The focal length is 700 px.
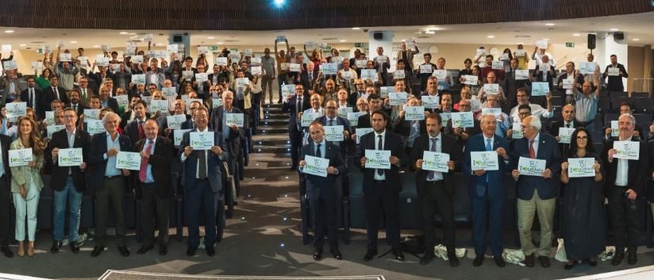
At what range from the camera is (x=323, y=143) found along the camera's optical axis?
7.94 m

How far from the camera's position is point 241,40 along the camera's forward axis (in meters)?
25.7

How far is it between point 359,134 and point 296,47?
1799 centimetres

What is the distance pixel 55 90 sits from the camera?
1300 cm

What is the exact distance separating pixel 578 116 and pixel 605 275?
7.62 metres

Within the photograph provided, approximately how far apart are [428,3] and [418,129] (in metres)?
11.0

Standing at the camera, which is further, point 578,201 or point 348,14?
point 348,14

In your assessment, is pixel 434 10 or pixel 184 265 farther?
pixel 434 10

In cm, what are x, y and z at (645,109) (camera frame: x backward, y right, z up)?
(-1381, 604, 60)

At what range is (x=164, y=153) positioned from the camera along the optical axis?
797 centimetres

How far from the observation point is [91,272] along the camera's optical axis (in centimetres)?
734

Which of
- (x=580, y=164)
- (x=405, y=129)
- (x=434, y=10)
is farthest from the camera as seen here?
(x=434, y=10)

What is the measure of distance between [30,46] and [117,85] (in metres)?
13.7

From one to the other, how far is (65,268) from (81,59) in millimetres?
9073

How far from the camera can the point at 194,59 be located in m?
28.2

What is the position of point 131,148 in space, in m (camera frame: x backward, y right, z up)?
(-8.20, -2.32, -0.10)

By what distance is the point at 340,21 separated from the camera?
20773mm

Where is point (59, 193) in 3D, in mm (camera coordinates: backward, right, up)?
(-8050, -3131, -624)

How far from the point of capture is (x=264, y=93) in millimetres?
18832

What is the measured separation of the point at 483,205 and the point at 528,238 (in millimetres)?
590

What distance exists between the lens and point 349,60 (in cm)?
1616

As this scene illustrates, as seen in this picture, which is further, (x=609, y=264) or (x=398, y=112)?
(x=398, y=112)

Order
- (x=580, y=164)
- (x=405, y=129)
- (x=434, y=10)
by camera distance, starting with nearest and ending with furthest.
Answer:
(x=580, y=164), (x=405, y=129), (x=434, y=10)
